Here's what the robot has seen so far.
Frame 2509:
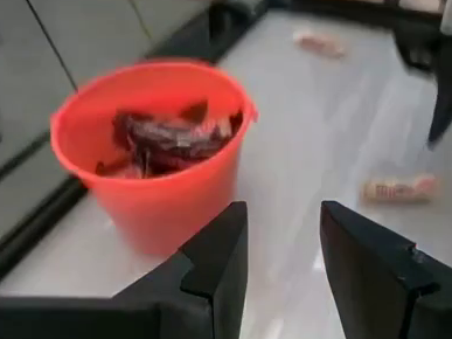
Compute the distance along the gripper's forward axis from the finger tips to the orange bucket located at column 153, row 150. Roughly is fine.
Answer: about 18 cm
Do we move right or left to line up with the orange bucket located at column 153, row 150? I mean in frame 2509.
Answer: left
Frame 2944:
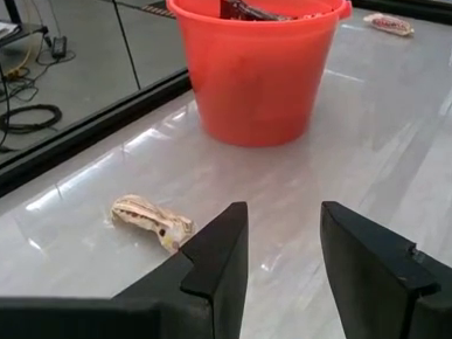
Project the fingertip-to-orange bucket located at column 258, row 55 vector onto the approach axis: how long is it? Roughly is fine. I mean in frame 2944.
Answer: about 21 cm
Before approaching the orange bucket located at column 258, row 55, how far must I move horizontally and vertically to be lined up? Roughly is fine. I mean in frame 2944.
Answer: left: 0 cm / up: 3 cm
